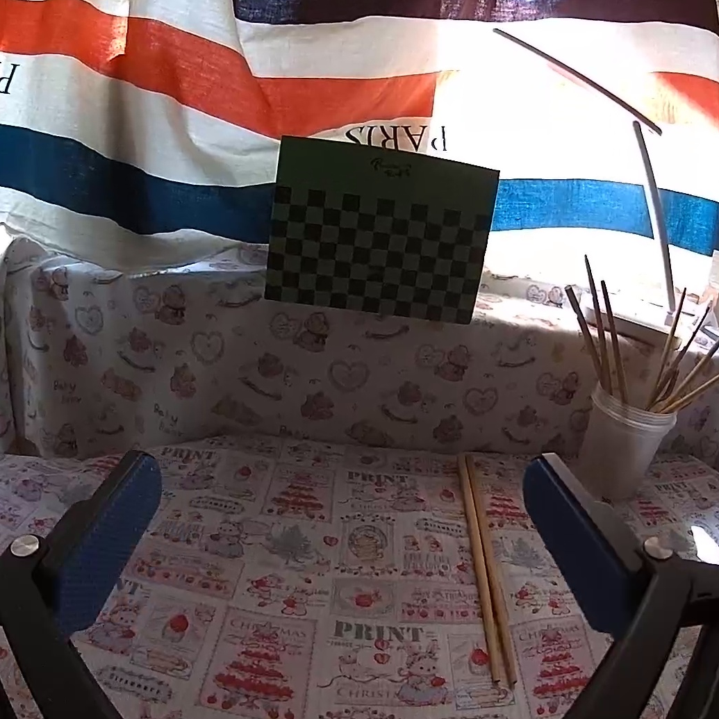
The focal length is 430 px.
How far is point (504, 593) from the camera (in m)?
0.234
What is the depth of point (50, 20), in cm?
25.9
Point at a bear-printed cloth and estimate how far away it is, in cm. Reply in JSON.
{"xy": [203, 367], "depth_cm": 37.7}
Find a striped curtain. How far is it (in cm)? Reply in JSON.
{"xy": [99, 41], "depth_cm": 28.9}
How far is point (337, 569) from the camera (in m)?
0.255
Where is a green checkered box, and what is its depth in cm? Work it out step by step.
Location: (377, 242)
Edges: (271, 216), (486, 247)
Size in the image = √((486 - 271)² + (247 - 216)²) = 217 px
Actual size ≈ 17.3 cm
Distance = focal length · actual size / size in the image = 430 · 17.3 / 217 = 34.3 cm
